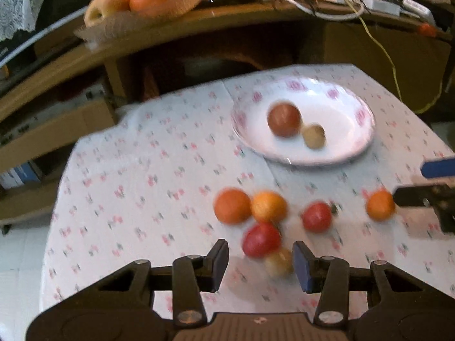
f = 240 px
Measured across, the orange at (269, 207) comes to 34 mm.
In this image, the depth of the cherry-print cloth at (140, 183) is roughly 267 mm.
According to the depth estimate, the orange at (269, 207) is 213 mm from the camera.
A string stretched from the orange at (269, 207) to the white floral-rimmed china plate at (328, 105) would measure 202 mm.
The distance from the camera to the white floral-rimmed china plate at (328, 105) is 326 mm.
